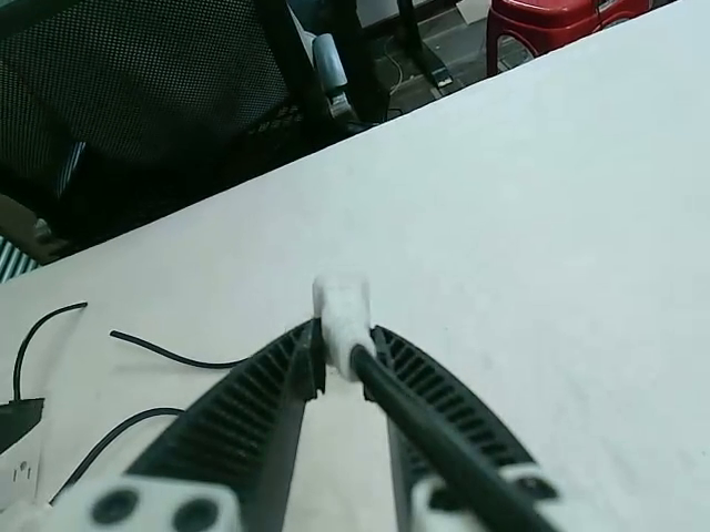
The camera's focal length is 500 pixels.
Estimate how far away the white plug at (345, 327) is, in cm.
13.8
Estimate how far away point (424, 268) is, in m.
0.316
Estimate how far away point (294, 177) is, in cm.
40.6
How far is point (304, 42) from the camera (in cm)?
52.9
